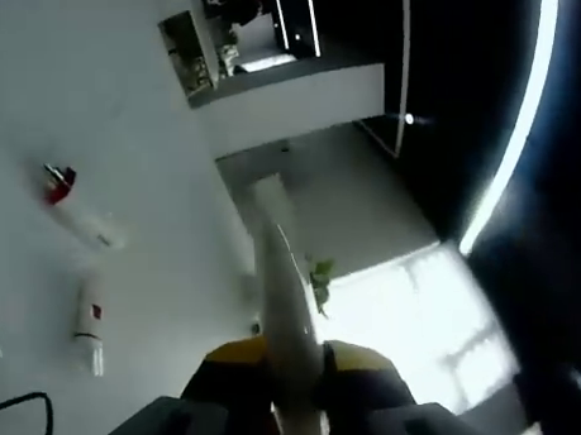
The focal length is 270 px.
Q1. Given the point at 384,240 and the point at 455,397, return the one farther from the camera.
A1. the point at 384,240

Q2. Which is farther out, the point at 385,111 or the point at 119,34?
A2. the point at 385,111

Q3. From the camera's point of view, is the point at 474,210 more than 4 meters away?
A3. no

Q4. 2 meters: is the point at 379,166 farther than that from the camera?
A4. yes

Q5. Report the depth value at the point at 389,249. In m, please.
A5. 2.61 meters

